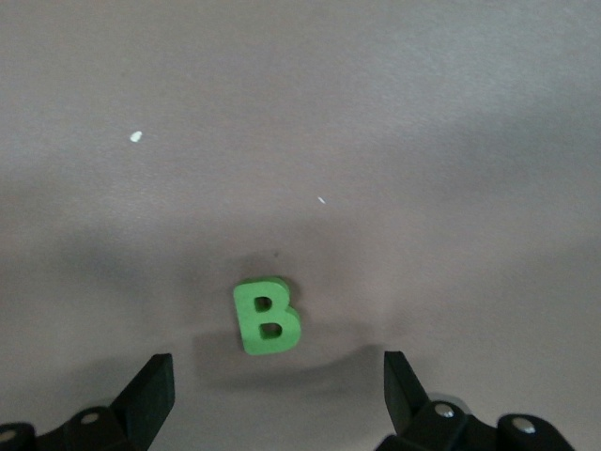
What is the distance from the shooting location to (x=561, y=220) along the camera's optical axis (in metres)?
0.146

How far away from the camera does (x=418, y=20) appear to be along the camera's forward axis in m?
0.138

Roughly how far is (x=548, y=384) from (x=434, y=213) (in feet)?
0.301

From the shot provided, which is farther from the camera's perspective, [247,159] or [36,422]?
[36,422]

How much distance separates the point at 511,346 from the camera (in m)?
0.155

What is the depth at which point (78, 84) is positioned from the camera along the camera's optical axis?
0.147 m

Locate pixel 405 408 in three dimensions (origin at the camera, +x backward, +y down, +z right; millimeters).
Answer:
(-118, 59, 34)

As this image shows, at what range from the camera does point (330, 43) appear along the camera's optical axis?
0.141 m

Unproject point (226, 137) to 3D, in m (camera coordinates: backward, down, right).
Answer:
(-0.148, -0.036, -0.031)

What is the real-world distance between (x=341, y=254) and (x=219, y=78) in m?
0.087

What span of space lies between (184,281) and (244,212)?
4.0 cm

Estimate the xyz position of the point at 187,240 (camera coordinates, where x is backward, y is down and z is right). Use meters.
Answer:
(-0.154, 0.006, -0.049)

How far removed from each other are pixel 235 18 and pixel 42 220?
117 mm

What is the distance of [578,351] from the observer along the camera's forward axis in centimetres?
15.4

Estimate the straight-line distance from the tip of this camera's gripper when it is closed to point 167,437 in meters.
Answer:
0.065

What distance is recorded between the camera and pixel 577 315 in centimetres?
15.2

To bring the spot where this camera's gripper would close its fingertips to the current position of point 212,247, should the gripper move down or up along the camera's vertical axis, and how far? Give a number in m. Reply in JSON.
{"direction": "up", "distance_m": 0.051}

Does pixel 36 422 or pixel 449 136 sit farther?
pixel 36 422

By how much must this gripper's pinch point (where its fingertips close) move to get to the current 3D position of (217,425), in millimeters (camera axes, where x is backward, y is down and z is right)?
(-3, 32, -29)

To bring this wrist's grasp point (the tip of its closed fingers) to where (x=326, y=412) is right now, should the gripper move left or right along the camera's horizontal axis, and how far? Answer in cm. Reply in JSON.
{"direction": "right", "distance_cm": 2.2}

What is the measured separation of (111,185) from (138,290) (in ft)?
0.153

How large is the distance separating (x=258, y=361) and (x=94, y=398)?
80 mm

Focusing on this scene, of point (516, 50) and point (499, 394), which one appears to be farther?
point (499, 394)

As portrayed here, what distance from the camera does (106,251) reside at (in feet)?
0.514

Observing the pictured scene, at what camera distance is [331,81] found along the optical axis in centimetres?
14.3
